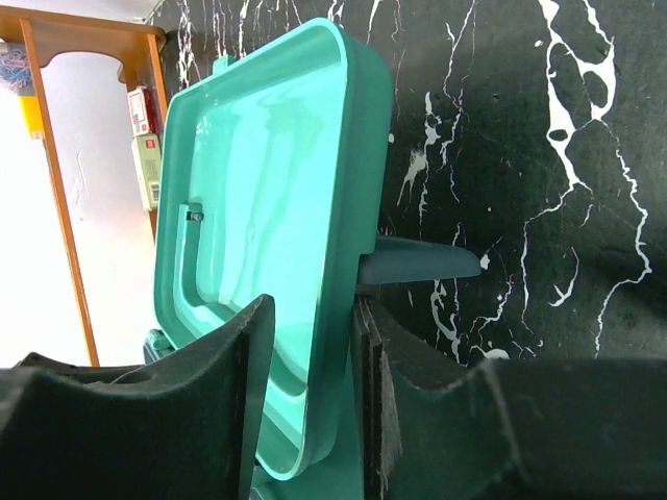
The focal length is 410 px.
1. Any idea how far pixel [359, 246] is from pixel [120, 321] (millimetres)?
784 millimetres
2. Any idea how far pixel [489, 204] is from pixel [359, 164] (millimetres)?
92 millimetres
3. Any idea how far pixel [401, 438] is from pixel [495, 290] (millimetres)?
155 millimetres
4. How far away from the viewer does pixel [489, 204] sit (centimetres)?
19.3 centimetres
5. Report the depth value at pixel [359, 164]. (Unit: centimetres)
12.8 centimetres
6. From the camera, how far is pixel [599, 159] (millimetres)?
151 millimetres
